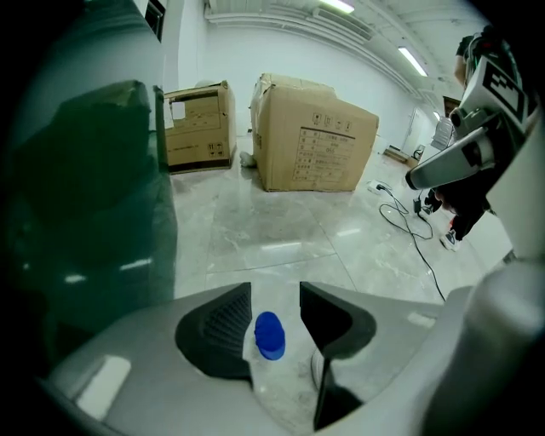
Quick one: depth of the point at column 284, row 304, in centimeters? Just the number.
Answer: 26.7
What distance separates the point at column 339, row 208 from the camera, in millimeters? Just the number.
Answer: 570
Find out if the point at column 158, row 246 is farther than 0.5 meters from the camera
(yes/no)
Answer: No.
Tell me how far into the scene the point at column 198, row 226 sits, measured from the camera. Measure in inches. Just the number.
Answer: 16.3
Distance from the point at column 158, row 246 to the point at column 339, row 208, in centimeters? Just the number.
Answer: 67.0
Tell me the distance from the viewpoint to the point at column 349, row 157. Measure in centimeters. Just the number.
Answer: 53.6
